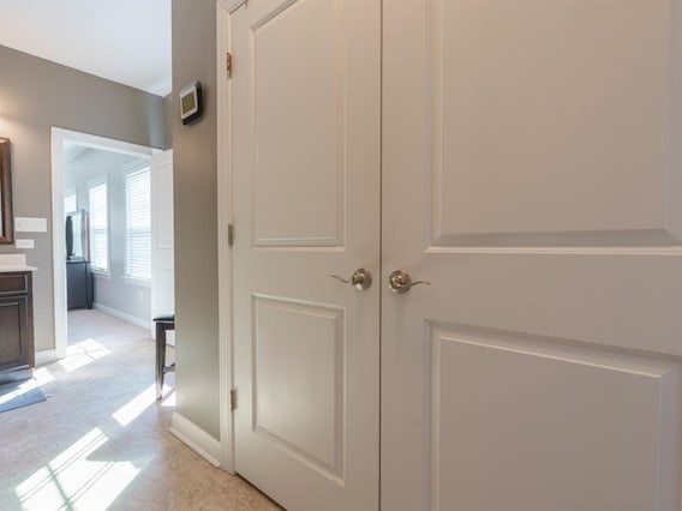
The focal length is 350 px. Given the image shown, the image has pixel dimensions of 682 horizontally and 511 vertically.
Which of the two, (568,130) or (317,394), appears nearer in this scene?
(568,130)

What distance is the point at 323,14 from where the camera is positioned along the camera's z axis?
117 centimetres

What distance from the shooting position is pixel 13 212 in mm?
2876

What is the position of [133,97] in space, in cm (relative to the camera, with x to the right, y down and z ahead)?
(-219, -166, 362)

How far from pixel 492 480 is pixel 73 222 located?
742 centimetres

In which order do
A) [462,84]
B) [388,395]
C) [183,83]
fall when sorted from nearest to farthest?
1. [462,84]
2. [388,395]
3. [183,83]

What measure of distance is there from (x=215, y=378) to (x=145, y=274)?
325 centimetres

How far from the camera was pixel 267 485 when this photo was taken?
1.44 metres

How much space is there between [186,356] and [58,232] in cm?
228

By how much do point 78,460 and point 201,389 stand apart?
65 centimetres

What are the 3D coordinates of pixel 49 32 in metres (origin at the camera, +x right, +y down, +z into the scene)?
(-2.29, -1.75, 2.68)

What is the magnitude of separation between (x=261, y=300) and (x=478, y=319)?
0.87 m

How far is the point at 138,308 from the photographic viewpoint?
14.7ft

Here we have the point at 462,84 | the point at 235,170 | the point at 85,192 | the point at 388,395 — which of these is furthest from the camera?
the point at 85,192

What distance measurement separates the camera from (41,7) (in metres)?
2.39

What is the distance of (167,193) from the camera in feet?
11.6

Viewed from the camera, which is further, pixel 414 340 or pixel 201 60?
pixel 201 60

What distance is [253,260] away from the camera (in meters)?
1.46

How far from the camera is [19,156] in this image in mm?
2901

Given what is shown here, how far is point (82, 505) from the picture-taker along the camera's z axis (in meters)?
1.37

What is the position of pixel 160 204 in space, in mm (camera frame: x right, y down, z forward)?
(-1889, -531, 3598)

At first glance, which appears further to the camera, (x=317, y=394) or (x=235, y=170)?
(x=235, y=170)

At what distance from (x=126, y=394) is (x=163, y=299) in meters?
1.24
